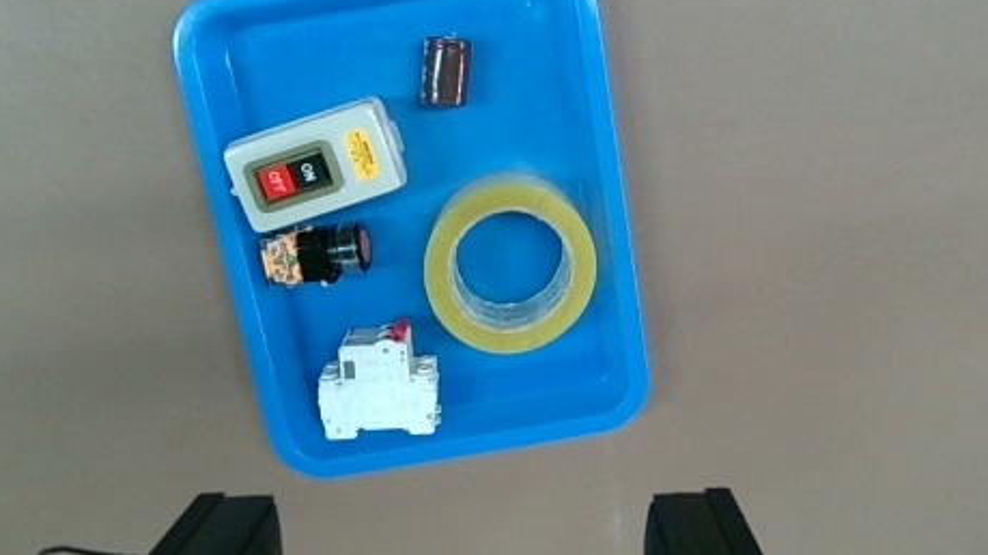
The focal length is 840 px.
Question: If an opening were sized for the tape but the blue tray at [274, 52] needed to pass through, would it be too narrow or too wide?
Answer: too narrow

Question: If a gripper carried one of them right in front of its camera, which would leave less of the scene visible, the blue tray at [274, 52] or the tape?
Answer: the blue tray

